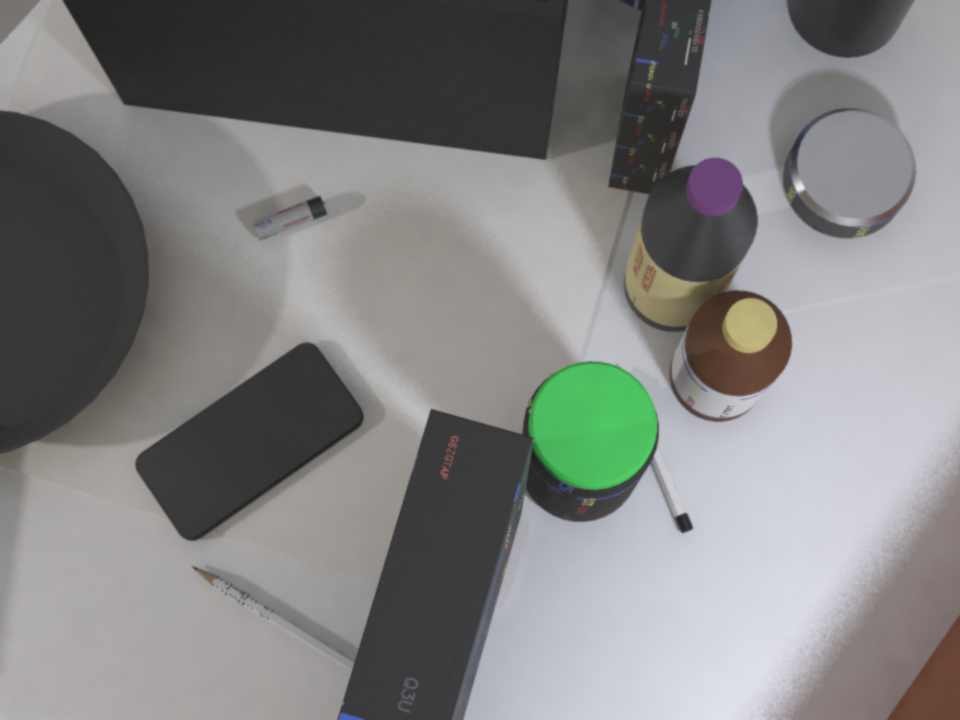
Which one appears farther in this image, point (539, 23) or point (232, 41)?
point (232, 41)

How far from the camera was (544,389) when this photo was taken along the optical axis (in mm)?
873

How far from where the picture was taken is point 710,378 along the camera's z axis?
3.022 ft

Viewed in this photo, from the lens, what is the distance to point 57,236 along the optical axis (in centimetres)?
104.0

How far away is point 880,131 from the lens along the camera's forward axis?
102.4cm

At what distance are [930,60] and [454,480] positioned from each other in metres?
0.554

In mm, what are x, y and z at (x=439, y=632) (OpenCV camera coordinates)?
(-19, 127, 705)

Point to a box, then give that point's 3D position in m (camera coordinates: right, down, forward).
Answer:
[659,91], at (0.105, -0.157, 0.882)

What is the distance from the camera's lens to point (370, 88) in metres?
0.976

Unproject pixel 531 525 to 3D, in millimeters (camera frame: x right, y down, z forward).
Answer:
(34, 109, 998)

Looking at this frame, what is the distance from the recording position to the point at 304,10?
879mm

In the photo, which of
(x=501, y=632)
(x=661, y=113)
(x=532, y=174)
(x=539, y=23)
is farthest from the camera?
(x=532, y=174)

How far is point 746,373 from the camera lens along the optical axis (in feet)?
2.988

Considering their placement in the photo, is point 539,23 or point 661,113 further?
point 661,113

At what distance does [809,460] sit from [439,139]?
33.3cm

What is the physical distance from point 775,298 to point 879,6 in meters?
0.204

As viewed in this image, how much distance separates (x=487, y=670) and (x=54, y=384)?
1.136 feet

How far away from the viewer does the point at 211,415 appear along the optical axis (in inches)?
39.62
